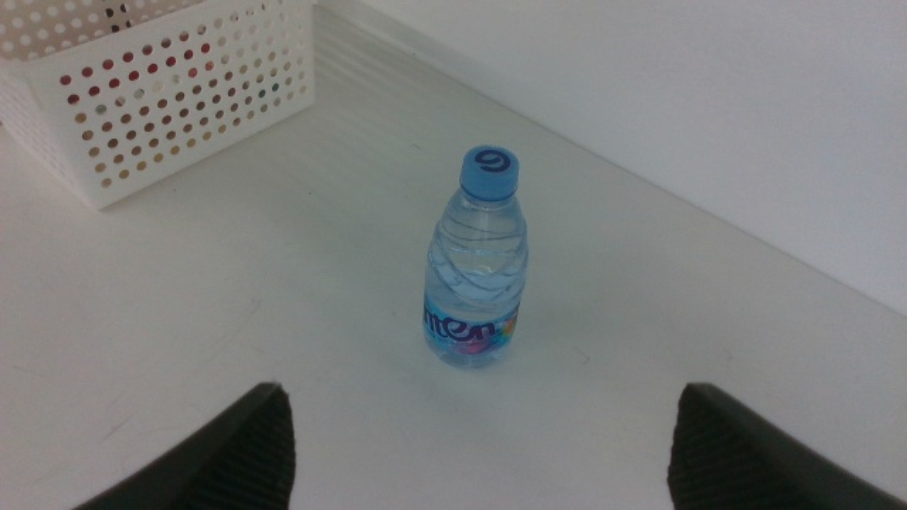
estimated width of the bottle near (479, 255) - 6 cm
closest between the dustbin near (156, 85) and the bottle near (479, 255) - The bottle
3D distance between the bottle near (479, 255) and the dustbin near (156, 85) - 30 cm
